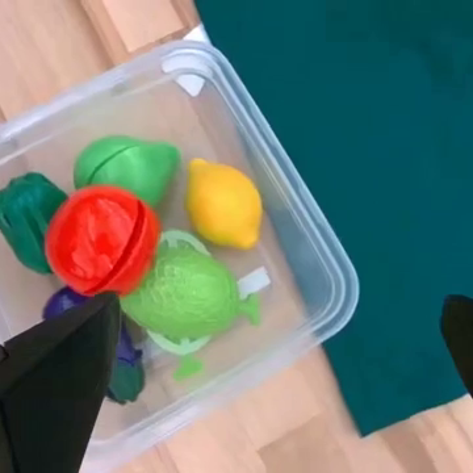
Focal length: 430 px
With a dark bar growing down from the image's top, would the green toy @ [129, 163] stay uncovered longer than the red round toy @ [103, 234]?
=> no
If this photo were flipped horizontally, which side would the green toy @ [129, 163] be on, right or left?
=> right
